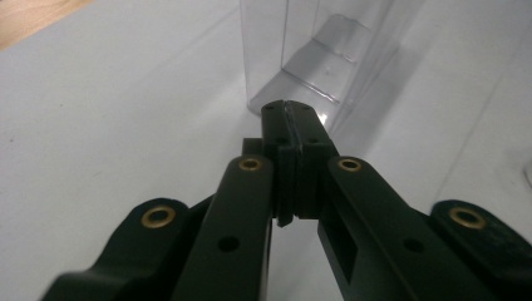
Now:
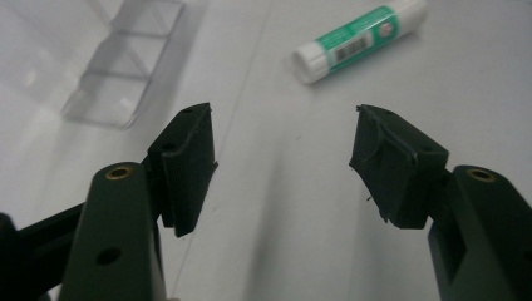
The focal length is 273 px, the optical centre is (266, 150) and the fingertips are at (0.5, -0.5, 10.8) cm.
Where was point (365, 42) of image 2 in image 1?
out of view
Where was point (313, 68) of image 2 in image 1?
out of view
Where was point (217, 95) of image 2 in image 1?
[424, 158]
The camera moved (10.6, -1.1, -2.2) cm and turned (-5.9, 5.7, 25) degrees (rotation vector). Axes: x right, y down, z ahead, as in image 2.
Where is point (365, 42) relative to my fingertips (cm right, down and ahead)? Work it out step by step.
Match in image 1: out of view, so can't triangulate
Depth ≈ 18.0 cm
Right of the camera = (x - centre x) × depth / focal length = (365 - 266) × 18.0 / 273 = 6.5 cm
Down from the camera = (y - centre y) × depth / focal length = (42 - 150) × 18.0 / 273 = -7.1 cm
Offset = (right, down, depth) - fingertips = (6.5, -7.1, 18.0) - (0.5, -0.5, 10.8) = (6.0, -6.6, 7.2) cm
Between the fingers? no
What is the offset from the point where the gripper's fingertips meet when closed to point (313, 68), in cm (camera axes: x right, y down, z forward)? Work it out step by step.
Match in image 1: out of view, so can't triangulate
Depth ≈ 17.7 cm
Right of the camera = (x - centre x) × depth / focal length = (313 - 266) × 17.7 / 273 = 3.0 cm
Down from the camera = (y - centre y) × depth / focal length = (68 - 150) × 17.7 / 273 = -5.3 cm
Offset = (right, down, depth) - fingertips = (3.0, -5.3, 17.7) - (0.5, -0.5, 10.8) = (2.5, -4.8, 6.9) cm
Between the fingers? no
